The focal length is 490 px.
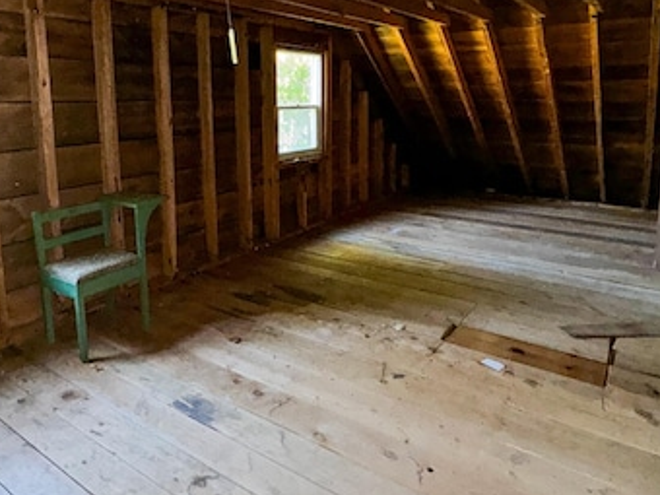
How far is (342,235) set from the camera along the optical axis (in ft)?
16.0

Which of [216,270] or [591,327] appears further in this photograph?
[216,270]

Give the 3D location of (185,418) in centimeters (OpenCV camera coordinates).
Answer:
(-62, 70, 224)

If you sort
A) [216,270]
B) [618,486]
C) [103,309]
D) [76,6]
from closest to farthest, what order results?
[618,486]
[76,6]
[103,309]
[216,270]

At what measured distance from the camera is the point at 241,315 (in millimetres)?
3192

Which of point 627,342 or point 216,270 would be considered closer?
point 627,342

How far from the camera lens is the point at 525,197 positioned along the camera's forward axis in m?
6.44

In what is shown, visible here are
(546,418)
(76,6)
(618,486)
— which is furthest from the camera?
(76,6)

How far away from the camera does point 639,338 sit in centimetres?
289

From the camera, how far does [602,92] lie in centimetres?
448

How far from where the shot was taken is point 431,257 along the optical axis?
13.9ft

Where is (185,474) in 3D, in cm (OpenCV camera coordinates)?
(-53, 79, 194)

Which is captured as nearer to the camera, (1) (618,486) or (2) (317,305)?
(1) (618,486)

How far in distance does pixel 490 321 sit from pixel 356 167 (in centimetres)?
317

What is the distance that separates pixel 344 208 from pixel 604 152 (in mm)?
2832

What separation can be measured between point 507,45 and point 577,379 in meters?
3.17

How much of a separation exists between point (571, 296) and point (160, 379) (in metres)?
2.63

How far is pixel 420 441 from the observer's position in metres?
2.11

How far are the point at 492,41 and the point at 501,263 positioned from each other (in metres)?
1.99

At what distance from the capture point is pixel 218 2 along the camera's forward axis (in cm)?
334

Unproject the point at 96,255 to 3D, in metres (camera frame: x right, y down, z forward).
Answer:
(-1.35, 0.02, 2.84)

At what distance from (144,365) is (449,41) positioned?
3.77m

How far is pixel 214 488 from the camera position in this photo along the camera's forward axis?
6.17 ft
